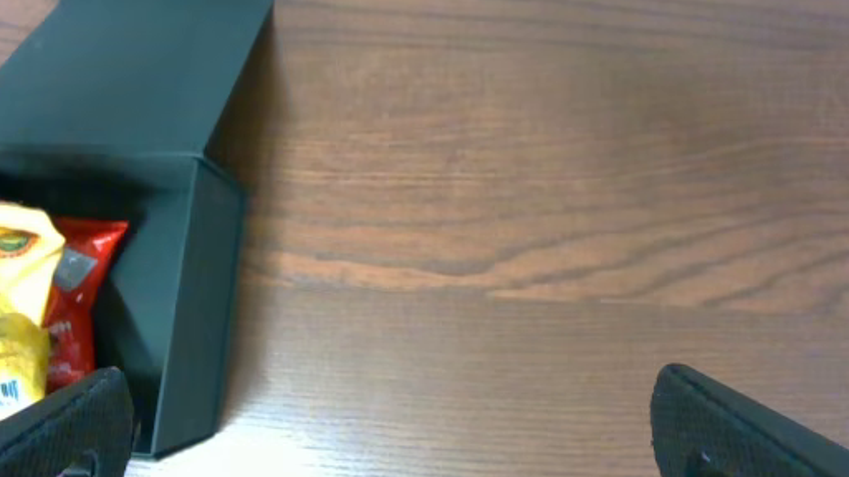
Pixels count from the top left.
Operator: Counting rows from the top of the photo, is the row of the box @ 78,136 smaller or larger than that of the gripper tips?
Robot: Smaller.
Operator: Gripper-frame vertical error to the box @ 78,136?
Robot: Down: 3.1 cm.
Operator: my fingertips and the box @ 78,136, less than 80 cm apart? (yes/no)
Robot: Yes.
